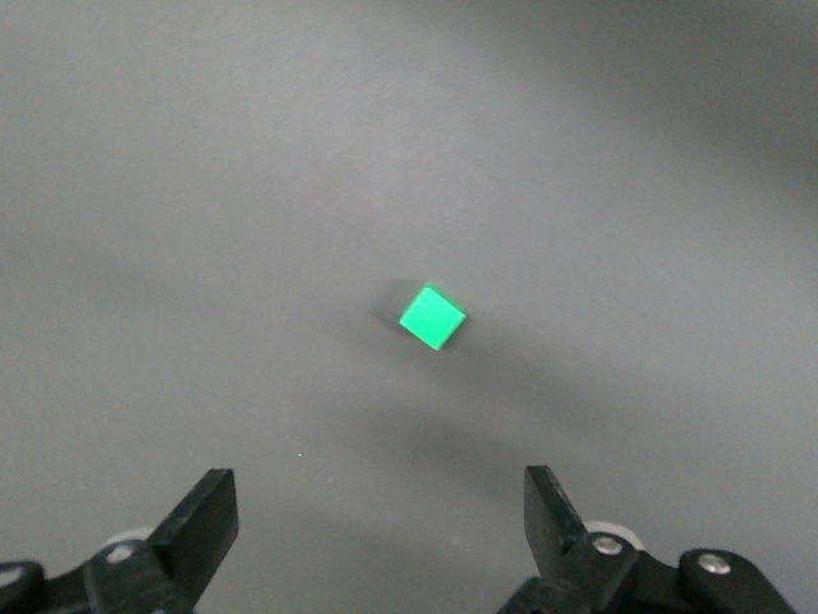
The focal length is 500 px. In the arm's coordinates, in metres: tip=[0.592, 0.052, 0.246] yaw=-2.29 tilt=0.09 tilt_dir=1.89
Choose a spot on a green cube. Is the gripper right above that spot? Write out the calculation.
Green cube: pixel (432, 316)
Where the gripper would land: (414, 337)
Error right in the picture ≈ 0.015 m
Error up in the picture ≈ 0.022 m
Picture right, in the arm's axes = (cos(yaw), sin(yaw)) = (cos(-2.29), sin(-2.29)) = (-0.659, -0.752)
Picture up, in the arm's axes = (-sin(yaw), cos(yaw)) = (0.752, -0.659)
Move = error right · picture right + error up · picture up = 0.015 · (-0.659, -0.752) + 0.022 · (0.752, -0.659) = (0.007, -0.026) m
Target = tip + move = (0.592, 0.052) + (0.007, -0.026) = (0.599, 0.026) m
Length of the move = √(0.007² + (-0.026)²) = 0.027 m
Lined up (within 0.02 m)? 0.027 ≥ 0.02, so no
